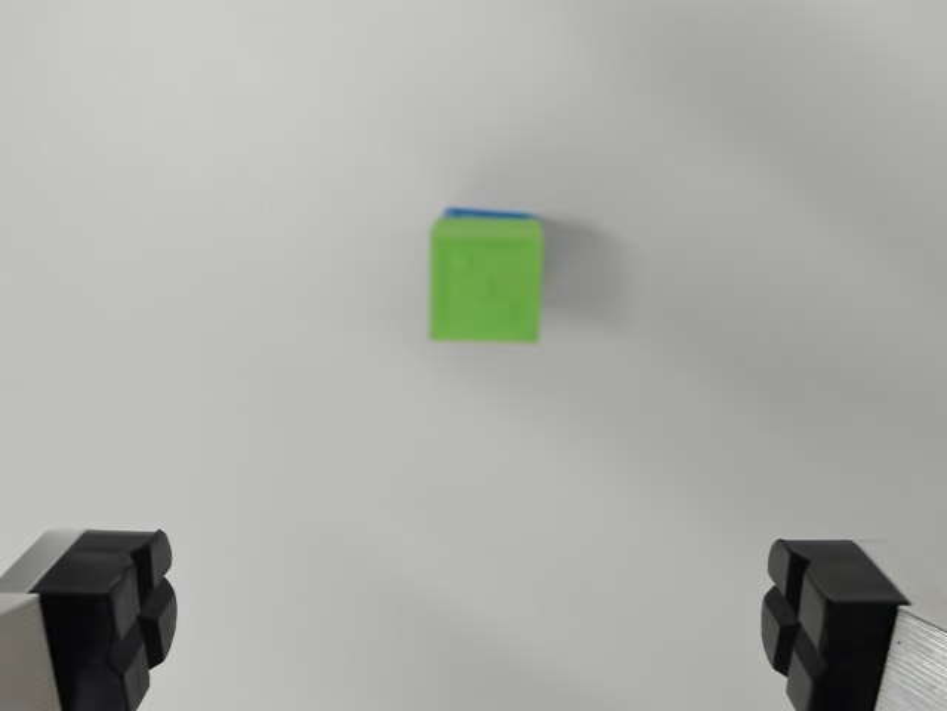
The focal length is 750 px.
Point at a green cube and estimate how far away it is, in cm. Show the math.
Position in the image: (484, 258)
Opposite edges: (431, 276), (540, 276)
Apparent size = 540 - 431 = 109 px
Real size ≈ 5.2 cm
Distance from the camera = focal length × real size / apparent size = 750 × 5.2 / 109 = 35.8 cm
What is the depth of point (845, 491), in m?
0.496
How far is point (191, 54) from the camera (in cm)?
43.0
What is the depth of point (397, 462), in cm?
49.6
